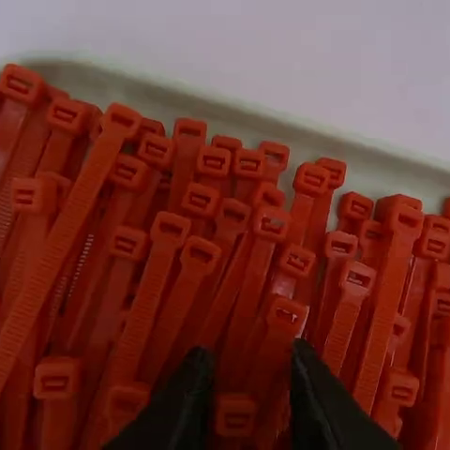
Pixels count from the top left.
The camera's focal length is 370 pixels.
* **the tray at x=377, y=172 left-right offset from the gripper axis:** right 1.6 inches
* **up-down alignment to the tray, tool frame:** up 1.5 inches
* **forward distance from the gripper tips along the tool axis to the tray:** 1.6 inches
